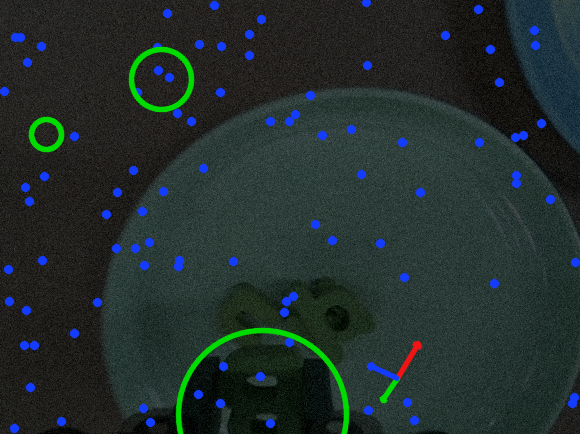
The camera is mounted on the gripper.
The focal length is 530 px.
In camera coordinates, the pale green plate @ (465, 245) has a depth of 0.228 m.
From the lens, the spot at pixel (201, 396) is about 0.137 m away.
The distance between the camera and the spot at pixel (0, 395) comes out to 0.244 m.
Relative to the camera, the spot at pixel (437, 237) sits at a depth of 0.227 m.
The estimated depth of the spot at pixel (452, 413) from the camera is 0.247 m.
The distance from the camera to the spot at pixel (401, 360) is 0.242 m.
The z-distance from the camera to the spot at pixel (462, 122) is 0.194 m.
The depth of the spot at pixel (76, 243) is 0.228 m.
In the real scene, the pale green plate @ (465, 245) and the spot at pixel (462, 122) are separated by 0.059 m, point to point.
